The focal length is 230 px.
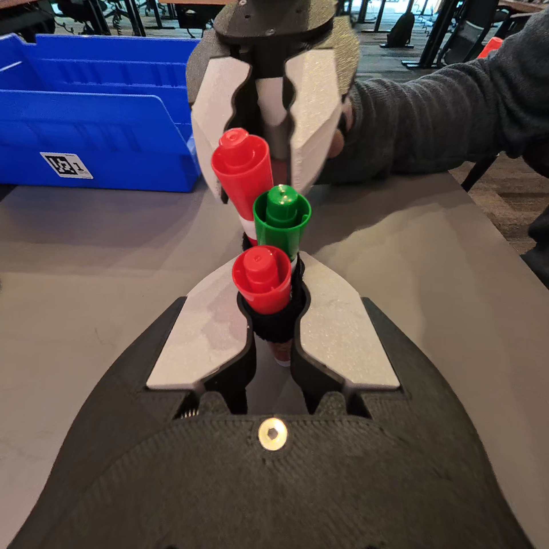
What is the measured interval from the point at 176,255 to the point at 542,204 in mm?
2274

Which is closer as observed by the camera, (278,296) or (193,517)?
(193,517)

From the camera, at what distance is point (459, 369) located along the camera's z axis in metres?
0.169

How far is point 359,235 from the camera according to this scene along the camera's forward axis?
247 mm

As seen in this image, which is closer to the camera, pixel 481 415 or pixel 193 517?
pixel 193 517

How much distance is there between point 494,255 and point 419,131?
158 millimetres

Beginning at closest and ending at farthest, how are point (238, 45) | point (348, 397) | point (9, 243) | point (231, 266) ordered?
1. point (348, 397)
2. point (231, 266)
3. point (238, 45)
4. point (9, 243)

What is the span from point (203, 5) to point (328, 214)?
1587mm

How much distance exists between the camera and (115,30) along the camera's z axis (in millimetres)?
3435

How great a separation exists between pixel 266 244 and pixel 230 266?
0.112ft

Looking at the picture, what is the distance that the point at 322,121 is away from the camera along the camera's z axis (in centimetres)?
10.5

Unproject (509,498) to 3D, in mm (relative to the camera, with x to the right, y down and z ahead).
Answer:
(131, 125, 129)

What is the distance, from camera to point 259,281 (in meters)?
0.071

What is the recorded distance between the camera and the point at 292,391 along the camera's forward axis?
159 millimetres

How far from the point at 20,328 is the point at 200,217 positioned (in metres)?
0.178

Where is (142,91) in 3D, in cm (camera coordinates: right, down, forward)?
(-20.3, -28.3, 35.5)

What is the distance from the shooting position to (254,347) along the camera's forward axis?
0.077 m

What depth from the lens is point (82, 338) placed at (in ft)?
0.586

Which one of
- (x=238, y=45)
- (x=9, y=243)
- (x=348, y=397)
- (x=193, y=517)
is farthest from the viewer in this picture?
(x=9, y=243)

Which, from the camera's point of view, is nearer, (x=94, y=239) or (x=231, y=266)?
(x=231, y=266)

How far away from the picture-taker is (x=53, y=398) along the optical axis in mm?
154

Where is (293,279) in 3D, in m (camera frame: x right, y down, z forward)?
(0.009, 0.002, 0.108)

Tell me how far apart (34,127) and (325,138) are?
0.289 metres
